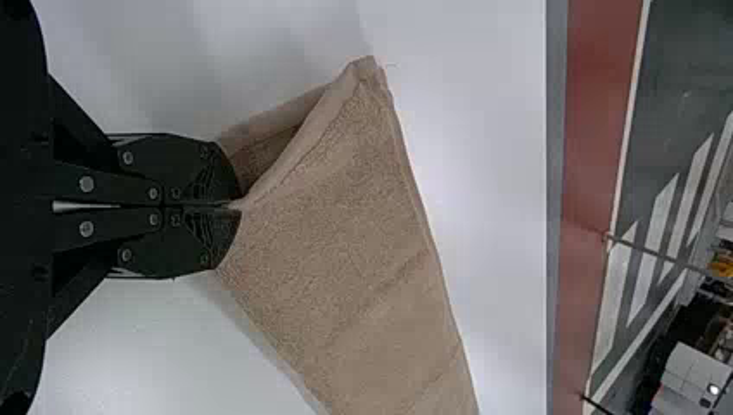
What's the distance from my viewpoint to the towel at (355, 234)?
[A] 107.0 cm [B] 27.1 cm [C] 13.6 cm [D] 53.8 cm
B

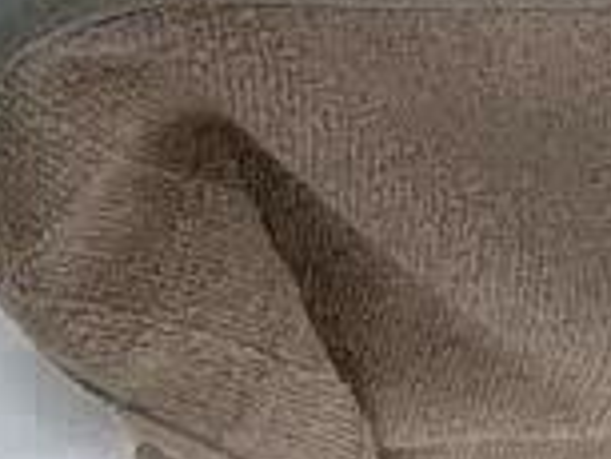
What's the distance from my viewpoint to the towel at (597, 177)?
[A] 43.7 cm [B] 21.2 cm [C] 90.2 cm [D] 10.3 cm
B

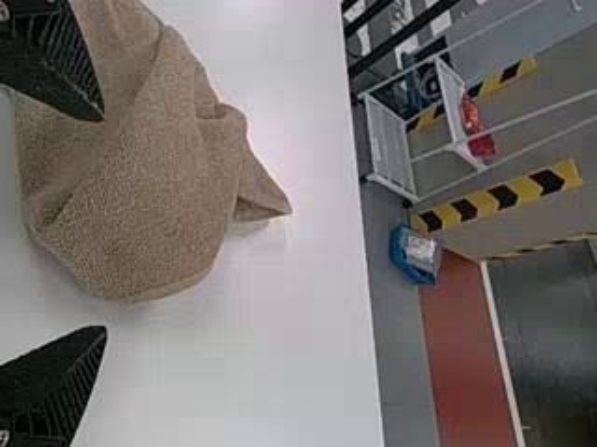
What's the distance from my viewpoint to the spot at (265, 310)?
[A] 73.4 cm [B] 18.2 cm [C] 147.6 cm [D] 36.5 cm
D

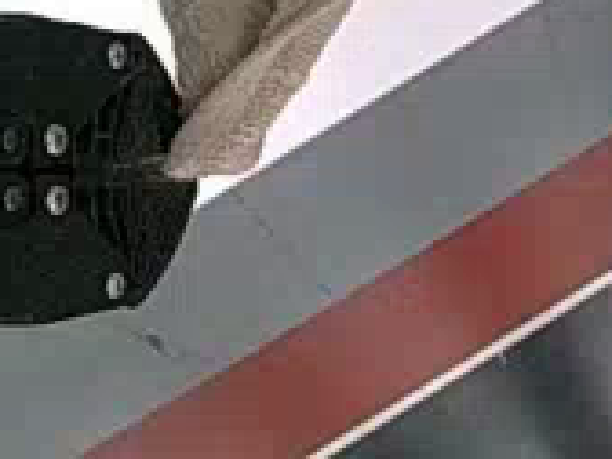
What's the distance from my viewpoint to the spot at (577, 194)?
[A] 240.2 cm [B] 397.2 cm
A

